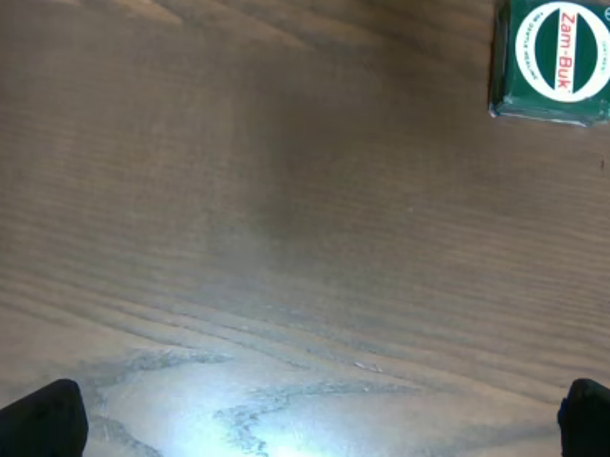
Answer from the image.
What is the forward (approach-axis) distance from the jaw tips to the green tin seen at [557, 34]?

21.5 cm

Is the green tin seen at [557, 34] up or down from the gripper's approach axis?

Up

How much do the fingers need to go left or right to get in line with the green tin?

Right by 12.8 cm

